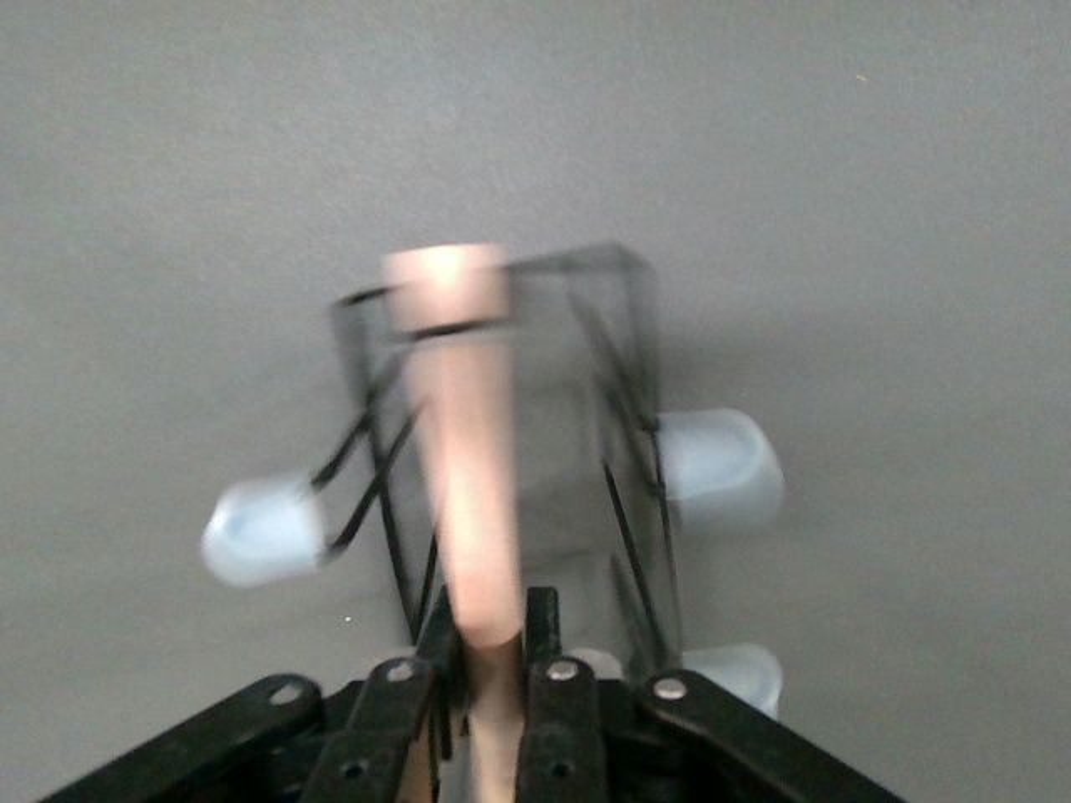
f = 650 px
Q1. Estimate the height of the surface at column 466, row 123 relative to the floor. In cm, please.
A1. 0.0 centimetres

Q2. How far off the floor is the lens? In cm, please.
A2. 29.0 centimetres

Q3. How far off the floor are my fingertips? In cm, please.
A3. 14.4 centimetres

